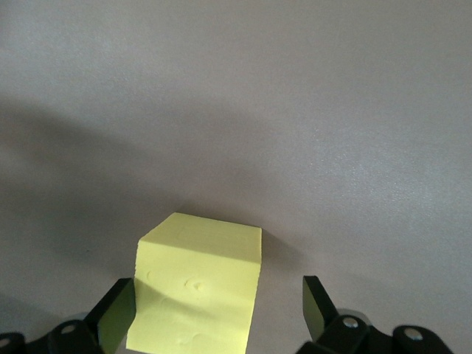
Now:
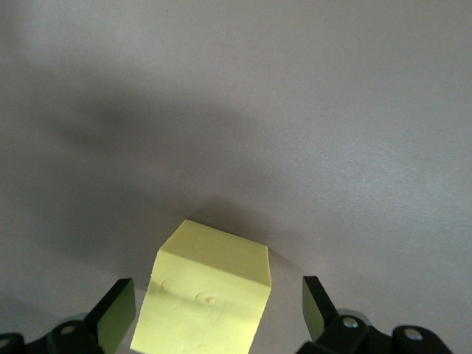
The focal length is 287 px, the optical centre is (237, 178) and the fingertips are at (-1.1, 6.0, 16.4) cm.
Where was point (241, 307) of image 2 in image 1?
[232, 290]
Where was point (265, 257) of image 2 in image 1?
[258, 237]
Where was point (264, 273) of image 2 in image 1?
[254, 252]
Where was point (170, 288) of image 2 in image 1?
[157, 279]
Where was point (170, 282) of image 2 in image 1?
[156, 272]
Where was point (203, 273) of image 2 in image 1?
[188, 258]
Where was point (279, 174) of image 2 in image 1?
[276, 169]
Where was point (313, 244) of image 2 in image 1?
[312, 242]
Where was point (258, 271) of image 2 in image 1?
[248, 250]
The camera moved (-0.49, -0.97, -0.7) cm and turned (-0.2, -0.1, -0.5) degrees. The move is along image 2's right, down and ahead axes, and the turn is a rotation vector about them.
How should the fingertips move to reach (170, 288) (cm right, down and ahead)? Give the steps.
In image 1: (157, 279)
Lens distortion: small
Corrected for the turn = (157, 279) rotated by (0.2, 0.1, 0.5) degrees = (157, 277)
Parallax in x = 157 - 170 = -13 px
Pixels from centre = 157 - 237 = -80 px
Depth = (focal length * move right - pixels from centre * move ahead) / parallax = (287 * (-0.49) - (-80) * (-0.7)) / (-13) = (-140.63 - 56) / (-13) = -196.63 / (-13) = 15.1 cm
Right of the camera = (x - centre x) * depth / focal length = (170 - 237) * 15.1 / 287 = -3.5 cm
Down from the camera = (y - centre y) * depth / focal length = (288 - 178) * 15.1 / 287 = 5.8 cm
From the fingertips = (right, down, depth) - fingertips = (-3.5, 5.8, 15.1) - (-1.1, 6.0, 16.4) = (-2.4, -0.2, -1.3) cm
Between the fingers? maybe
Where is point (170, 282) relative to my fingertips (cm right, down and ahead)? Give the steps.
In image 1: (156, 272)
Lens distortion: small
Corrected for the turn = (156, 272) rotated by (0.2, 0.1, 0.5) degrees = (156, 270)
Parallax in x = 156 - 170 = -14 px
Pixels from centre = 156 - 237 = -81 px
Depth = (focal length * move right - pixels from centre * move ahead) / parallax = (287 * (-0.49) - (-81) * (-0.7)) / (-14) = (-140.63 - 56.7) / (-14) = -197.33 / (-14) = 14.1 cm
Right of the camera = (x - centre x) * depth / focal length = (170 - 237) * 14.1 / 287 = -3.3 cm
Down from the camera = (y - centre y) * depth / focal length = (282 - 178) * 14.1 / 287 = 5.1 cm
From the fingertips = (right, down, depth) - fingertips = (-3.3, 5.1, 14.1) - (-1.1, 6.0, 16.4) = (-2.2, -0.9, -2.3) cm
Between the fingers? maybe
